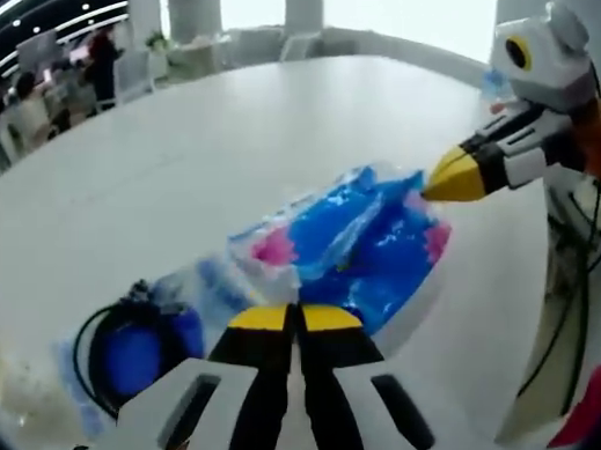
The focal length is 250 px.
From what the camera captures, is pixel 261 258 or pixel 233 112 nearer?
pixel 261 258

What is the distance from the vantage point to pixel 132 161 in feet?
1.221

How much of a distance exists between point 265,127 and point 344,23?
2402mm

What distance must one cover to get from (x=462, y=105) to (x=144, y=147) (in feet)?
3.335

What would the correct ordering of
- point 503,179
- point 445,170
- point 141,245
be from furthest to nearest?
point 141,245, point 445,170, point 503,179

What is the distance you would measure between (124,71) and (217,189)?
205.2cm

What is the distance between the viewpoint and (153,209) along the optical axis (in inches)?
11.27

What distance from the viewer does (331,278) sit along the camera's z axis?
0.137m

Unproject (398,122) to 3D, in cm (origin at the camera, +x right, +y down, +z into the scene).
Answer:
(23.3, -23.5, 50.5)

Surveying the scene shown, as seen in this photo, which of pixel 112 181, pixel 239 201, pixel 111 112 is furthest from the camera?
pixel 111 112

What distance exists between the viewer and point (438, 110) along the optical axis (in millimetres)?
605

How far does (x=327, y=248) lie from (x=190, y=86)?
89.4 cm

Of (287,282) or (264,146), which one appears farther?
(264,146)

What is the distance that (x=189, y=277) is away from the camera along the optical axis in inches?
8.33

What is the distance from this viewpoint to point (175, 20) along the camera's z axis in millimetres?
3528

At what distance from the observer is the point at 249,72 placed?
852 mm

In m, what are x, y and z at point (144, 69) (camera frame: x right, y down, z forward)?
(-1.393, -1.337, 1.526)

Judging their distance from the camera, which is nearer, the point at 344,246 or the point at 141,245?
the point at 344,246

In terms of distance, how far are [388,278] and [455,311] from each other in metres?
0.126

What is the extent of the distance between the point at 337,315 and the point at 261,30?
258.9 cm

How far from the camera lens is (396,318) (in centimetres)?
20.1

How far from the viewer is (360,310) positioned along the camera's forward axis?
131mm

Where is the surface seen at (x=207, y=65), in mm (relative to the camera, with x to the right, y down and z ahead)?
(-1163, -1977, 2447)
